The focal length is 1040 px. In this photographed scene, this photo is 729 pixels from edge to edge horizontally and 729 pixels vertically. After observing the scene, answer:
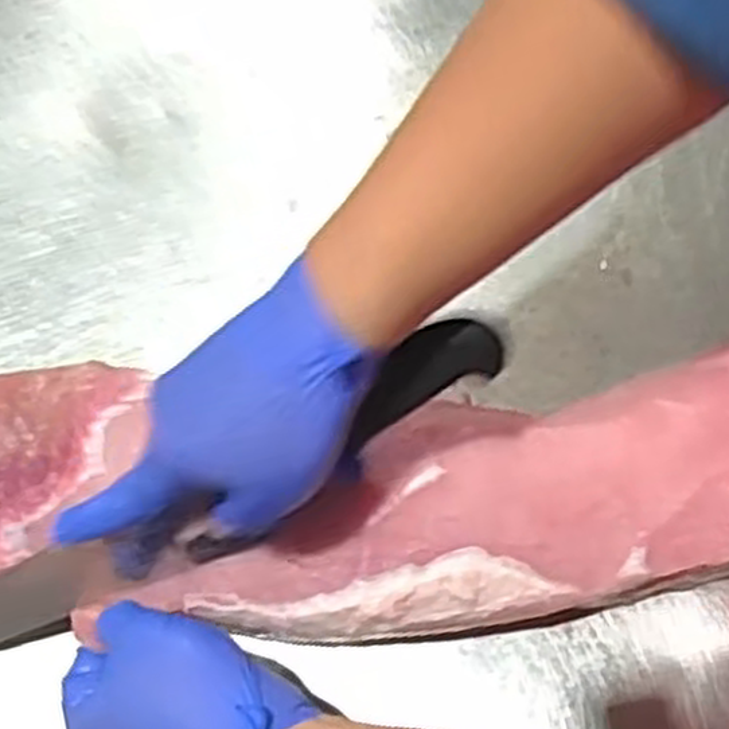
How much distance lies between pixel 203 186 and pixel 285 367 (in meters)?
0.266

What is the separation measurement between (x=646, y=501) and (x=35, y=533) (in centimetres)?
28.7

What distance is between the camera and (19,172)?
641 mm

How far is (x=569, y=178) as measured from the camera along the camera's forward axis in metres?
0.364

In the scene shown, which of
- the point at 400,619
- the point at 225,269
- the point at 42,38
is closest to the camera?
the point at 400,619

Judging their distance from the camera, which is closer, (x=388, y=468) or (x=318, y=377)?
(x=318, y=377)

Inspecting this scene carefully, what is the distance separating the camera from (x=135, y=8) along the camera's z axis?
68.7 centimetres

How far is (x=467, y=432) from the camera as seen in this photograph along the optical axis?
0.490 m

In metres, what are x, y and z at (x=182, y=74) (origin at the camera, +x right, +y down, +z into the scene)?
(-0.109, -0.170, 0.667)

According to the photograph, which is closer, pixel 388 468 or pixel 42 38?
pixel 388 468

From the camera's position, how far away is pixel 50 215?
24.74 inches

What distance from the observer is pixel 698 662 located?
1.599 ft

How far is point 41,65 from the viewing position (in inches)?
26.48

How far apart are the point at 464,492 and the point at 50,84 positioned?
37.8 centimetres

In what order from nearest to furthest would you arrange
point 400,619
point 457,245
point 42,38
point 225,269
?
point 457,245 < point 400,619 < point 225,269 < point 42,38

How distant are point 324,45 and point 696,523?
375mm

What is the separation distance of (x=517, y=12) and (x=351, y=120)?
0.961 ft

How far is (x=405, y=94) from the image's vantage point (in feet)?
2.131

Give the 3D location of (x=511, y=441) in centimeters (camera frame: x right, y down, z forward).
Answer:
(6.9, 3.7, 48.4)

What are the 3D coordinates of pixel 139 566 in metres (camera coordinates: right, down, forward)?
(-0.107, 0.097, 0.492)

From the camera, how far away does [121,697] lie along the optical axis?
41.7 cm

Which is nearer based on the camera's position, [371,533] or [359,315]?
[359,315]

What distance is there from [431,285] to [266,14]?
1.213 feet
